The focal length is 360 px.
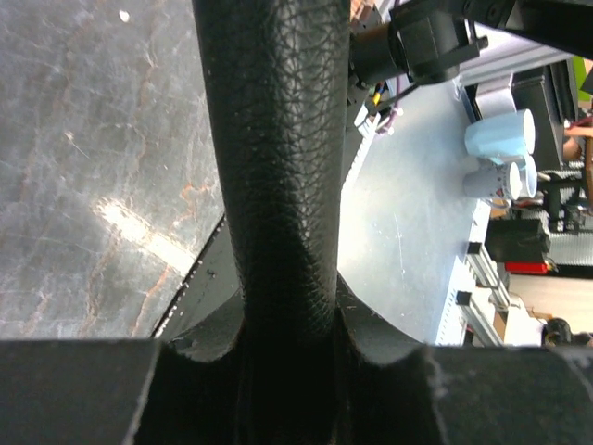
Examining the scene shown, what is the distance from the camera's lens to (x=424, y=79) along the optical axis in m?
0.398

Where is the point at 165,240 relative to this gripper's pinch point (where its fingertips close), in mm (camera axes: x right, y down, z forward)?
(-103, -6, 129)

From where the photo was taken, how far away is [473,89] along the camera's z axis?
75.2 centimetres

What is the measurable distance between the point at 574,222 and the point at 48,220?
176.59 inches

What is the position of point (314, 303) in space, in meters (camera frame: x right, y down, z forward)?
(0.003, 0.018, 0.080)

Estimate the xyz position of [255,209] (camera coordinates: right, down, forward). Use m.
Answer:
(-0.009, -0.003, 0.068)

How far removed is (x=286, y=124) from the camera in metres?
0.060

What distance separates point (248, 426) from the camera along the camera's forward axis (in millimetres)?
88

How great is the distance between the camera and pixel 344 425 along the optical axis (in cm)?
7.4

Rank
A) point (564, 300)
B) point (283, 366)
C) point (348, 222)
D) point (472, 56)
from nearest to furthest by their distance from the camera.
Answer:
point (283, 366)
point (472, 56)
point (348, 222)
point (564, 300)

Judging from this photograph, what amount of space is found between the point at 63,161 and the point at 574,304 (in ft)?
14.863

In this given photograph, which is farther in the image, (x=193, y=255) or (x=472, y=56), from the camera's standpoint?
(x=472, y=56)

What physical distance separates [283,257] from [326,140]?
2.4cm

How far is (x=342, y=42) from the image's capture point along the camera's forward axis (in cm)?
6.1

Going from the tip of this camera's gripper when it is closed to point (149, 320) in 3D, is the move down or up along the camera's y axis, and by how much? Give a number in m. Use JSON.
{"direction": "down", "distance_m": 0.053}

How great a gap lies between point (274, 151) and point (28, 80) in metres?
0.235

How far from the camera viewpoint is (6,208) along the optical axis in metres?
0.208

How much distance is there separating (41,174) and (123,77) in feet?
0.293

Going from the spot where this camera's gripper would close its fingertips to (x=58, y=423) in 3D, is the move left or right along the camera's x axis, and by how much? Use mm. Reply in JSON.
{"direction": "left", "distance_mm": 19}

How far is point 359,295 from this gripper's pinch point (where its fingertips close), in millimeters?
330

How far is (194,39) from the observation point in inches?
11.79

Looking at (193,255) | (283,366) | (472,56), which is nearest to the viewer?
(283,366)

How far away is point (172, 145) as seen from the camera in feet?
0.931

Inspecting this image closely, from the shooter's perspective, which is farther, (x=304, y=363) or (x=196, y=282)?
(x=196, y=282)

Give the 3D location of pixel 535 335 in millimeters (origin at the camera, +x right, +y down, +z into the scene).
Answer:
(539, 257, 830)

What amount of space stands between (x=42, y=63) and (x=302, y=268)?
0.244m

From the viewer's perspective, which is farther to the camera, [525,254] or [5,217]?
[525,254]
